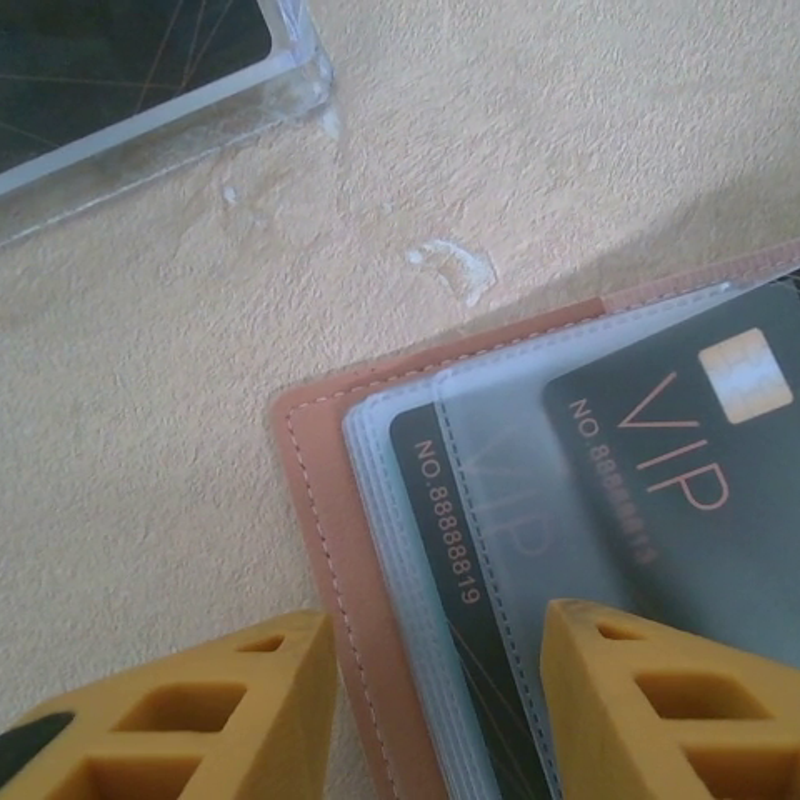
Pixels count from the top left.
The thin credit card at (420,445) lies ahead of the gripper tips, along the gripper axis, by 16 millimeters.
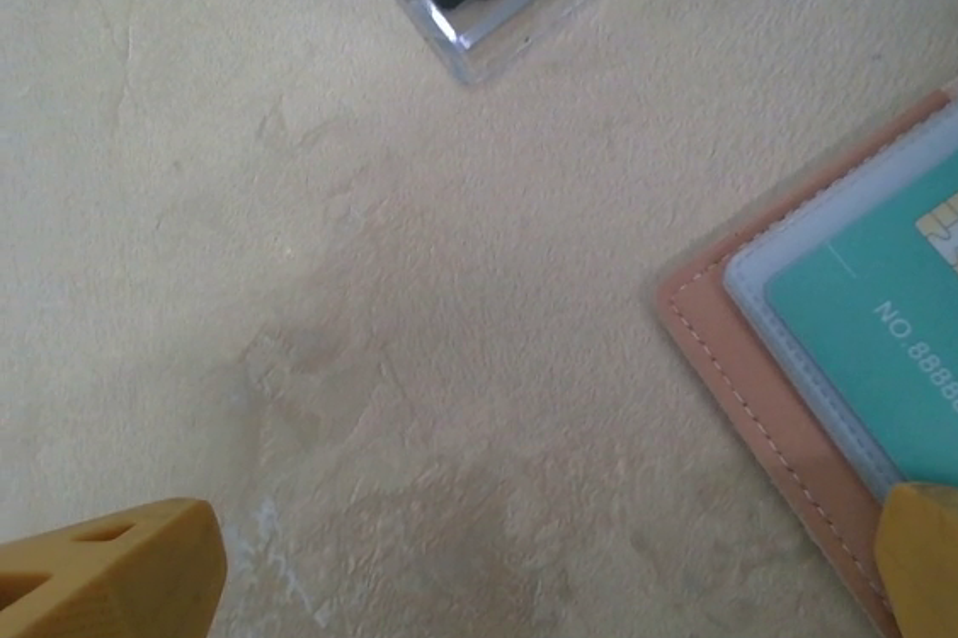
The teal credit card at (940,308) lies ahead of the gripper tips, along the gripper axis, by 15 millimeters.
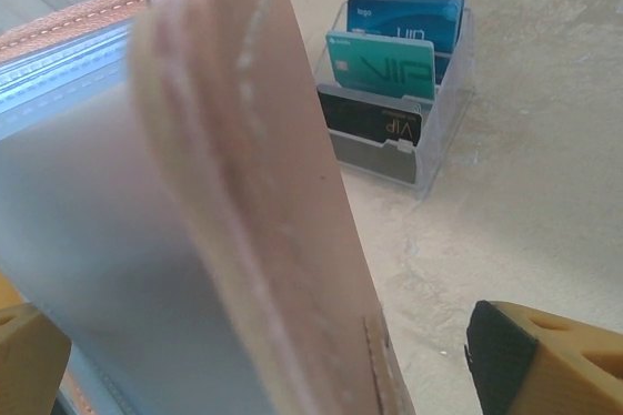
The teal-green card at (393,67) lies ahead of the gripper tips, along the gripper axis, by 246 millimeters.
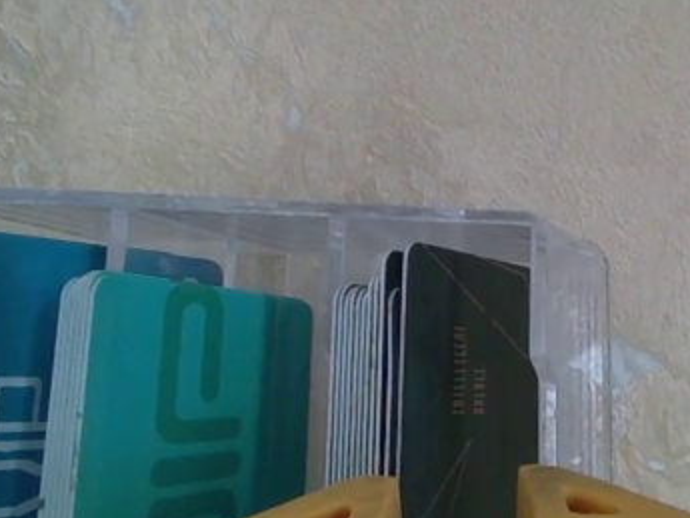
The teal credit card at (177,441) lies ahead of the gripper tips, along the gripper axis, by 22 millimeters.
